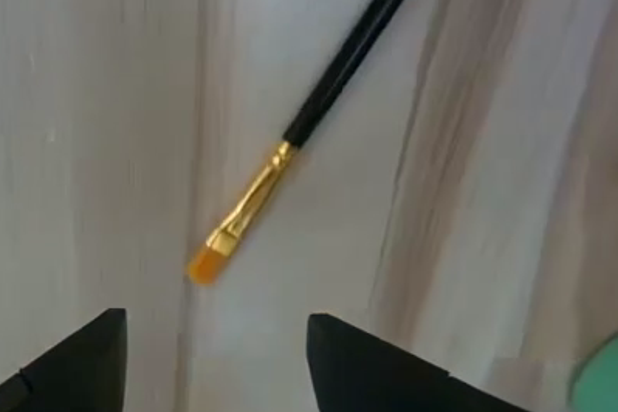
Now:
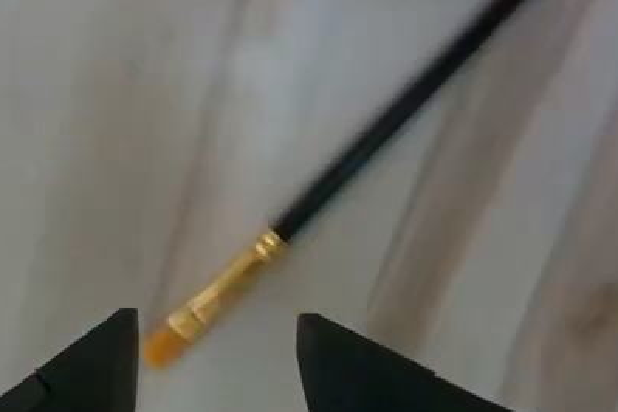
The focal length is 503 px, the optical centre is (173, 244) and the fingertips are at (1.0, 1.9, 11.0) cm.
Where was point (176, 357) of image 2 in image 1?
[221, 270]
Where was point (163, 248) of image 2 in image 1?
[187, 178]
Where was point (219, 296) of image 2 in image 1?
[247, 211]
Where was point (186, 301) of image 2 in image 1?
[219, 222]
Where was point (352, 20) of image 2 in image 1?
out of view
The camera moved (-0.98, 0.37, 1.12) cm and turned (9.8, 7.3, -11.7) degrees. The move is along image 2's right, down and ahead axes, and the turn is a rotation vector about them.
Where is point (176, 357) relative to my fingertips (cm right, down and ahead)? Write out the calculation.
Same point in image 1: (221, 270)
Lens distortion: small
Corrected for the turn = (221, 270) rotated by (-9.8, -7.3, 11.7) degrees = (142, 360)
Disparity in x = 142 - 176 = -34 px
Pixels from centre = 142 - 173 = -31 px
Depth = (focal length * move right - pixels from centre * move ahead) / disparity = (503 * (-0.98) - (-31) * 1.12) / (-34) = (-492.94 - (-34.72)) / (-34) = -458.22 / (-34) = 13.5 cm
Right of the camera = (x - centre x) * depth / focal length = (176 - 173) * 13.5 / 503 = 0.1 cm
Down from the camera = (y - centre y) * depth / focal length = (357 - 244) * 13.5 / 503 = 3.0 cm
Offset = (right, down, depth) - fingertips = (0.1, 3.0, 13.5) - (1.0, 1.9, 11.0) = (-0.9, 1.1, 2.5) cm
Between the fingers? no
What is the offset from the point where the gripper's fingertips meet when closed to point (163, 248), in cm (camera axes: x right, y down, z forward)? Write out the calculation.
Same point in image 1: (187, 178)
Lens distortion: small
Corrected for the turn = (187, 178) rotated by (-9.8, -7.3, 11.7) degrees = (127, 262)
Disparity in x = 127 - 163 = -36 px
Pixels from centre = 127 - 173 = -46 px
Depth = (focal length * move right - pixels from centre * move ahead) / disparity = (503 * (-0.98) - (-46) * 1.12) / (-36) = (-492.94 - (-51.52)) / (-36) = -441.42 / (-36) = 12.3 cm
Right of the camera = (x - centre x) * depth / focal length = (163 - 173) * 12.3 / 503 = -0.2 cm
Down from the camera = (y - centre y) * depth / focal length = (248 - 244) * 12.3 / 503 = 0.1 cm
Offset = (right, down, depth) - fingertips = (-0.2, 0.1, 12.3) - (1.0, 1.9, 11.0) = (-1.2, -1.8, 1.3) cm
Between the fingers? no
